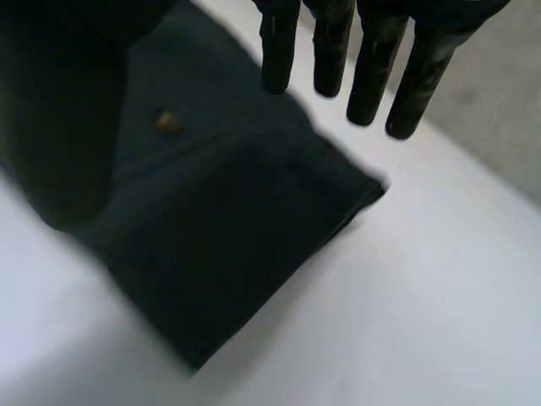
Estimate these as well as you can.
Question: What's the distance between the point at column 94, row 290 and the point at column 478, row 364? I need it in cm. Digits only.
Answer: 27.8

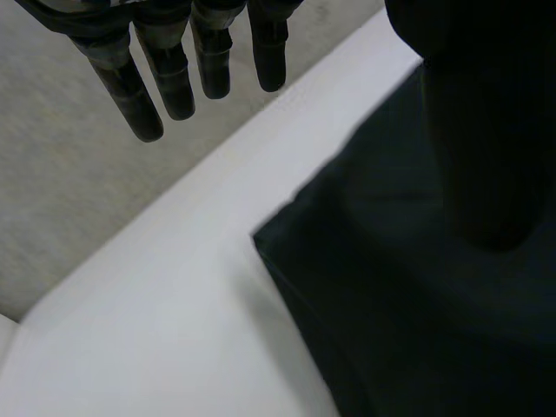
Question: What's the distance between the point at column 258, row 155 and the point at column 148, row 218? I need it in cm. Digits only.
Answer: 22.1

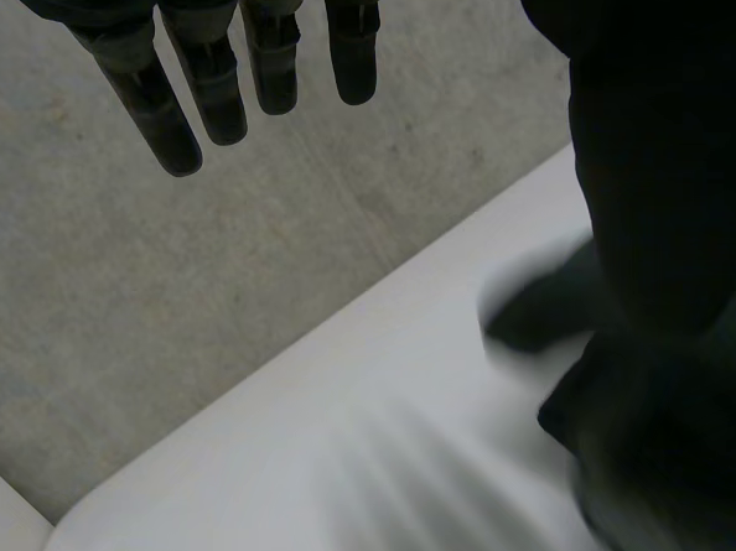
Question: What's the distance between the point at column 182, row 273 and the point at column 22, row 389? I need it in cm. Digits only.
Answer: 24.0

